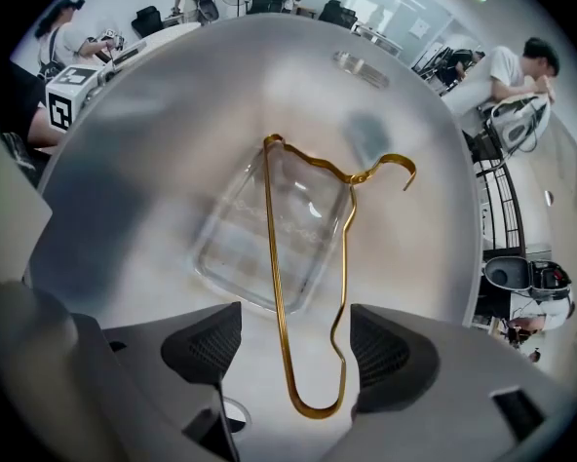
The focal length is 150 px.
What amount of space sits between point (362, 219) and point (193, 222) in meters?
0.34

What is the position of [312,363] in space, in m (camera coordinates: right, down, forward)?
(0.047, 0.271, 0.239)

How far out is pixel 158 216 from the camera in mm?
247

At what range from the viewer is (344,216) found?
0.30 m

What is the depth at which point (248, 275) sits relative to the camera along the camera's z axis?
0.823ft

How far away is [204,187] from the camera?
265mm

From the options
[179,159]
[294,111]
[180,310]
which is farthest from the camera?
[294,111]

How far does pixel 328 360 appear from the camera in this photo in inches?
9.64

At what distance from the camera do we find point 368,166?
0.32 m

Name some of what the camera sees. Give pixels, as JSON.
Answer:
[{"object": "gold wire hanger", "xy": [277, 272]}]

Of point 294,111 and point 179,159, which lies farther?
point 294,111

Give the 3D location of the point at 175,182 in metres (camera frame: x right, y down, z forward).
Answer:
(-0.239, -0.102, 0.262)

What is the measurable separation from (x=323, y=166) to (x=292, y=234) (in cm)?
17.0

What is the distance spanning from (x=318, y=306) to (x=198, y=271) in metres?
0.23

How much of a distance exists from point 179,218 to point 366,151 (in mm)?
457

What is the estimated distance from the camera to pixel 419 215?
331mm

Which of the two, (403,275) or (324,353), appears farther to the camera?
(403,275)

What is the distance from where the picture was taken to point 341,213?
296mm
